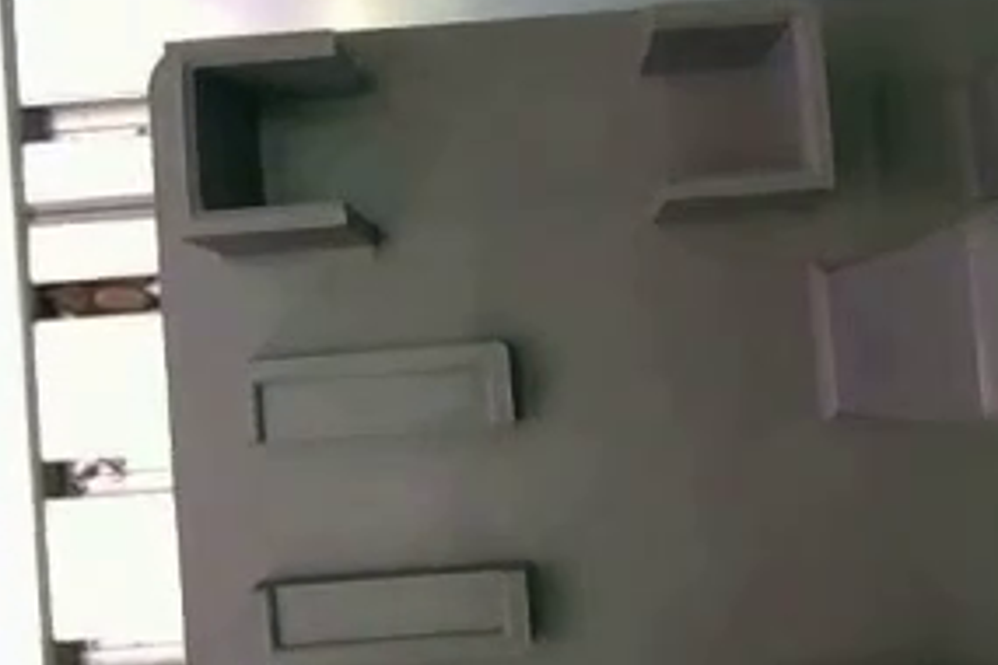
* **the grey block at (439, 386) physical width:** 1.8 centimetres
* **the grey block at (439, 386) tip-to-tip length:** 5.5 centimetres
